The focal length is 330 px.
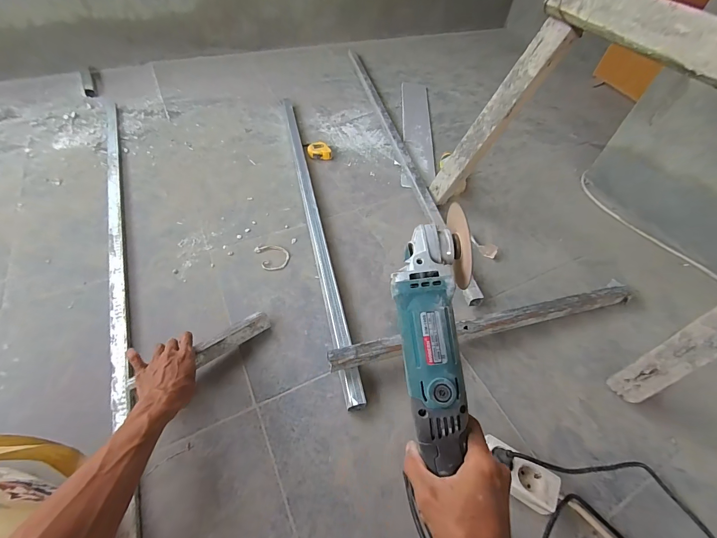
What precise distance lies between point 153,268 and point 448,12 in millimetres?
2178

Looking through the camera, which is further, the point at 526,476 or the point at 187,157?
the point at 187,157

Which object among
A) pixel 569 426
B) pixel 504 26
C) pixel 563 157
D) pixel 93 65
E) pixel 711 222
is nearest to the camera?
pixel 569 426

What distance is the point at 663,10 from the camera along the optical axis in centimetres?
47.6

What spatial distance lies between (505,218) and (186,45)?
4.998 feet

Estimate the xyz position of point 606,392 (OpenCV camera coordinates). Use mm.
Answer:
(484, 242, 640)

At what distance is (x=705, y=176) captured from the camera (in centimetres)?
84.6

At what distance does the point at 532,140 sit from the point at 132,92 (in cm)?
155.2

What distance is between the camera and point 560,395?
63.0 centimetres

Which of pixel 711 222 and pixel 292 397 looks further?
pixel 711 222

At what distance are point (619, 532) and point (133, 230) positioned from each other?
112.3 cm

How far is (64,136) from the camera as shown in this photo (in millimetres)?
1040

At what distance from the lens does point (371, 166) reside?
106.5 centimetres

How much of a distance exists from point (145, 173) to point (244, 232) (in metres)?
0.399

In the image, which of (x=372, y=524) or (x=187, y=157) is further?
(x=187, y=157)

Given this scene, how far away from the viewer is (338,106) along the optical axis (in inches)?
51.70

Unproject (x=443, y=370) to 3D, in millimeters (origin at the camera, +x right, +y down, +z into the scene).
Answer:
(84, 99, 320)

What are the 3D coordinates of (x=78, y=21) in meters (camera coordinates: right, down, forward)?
(-1.047, -0.929, 1.227)

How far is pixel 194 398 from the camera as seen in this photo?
0.577 m

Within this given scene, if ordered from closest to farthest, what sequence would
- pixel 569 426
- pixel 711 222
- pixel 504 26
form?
1. pixel 569 426
2. pixel 711 222
3. pixel 504 26

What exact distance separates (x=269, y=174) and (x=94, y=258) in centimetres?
49.7

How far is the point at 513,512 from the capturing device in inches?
20.38

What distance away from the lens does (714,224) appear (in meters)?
0.861
